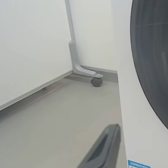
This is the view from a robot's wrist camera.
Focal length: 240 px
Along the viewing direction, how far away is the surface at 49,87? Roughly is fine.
1.51 m

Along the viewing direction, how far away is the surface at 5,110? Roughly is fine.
1.33 m

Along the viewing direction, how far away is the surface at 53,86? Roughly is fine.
1.50 m

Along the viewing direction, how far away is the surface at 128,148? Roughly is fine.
0.60 m

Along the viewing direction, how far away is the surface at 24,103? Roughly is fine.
1.37 m

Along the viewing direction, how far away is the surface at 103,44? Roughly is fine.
1.32 m

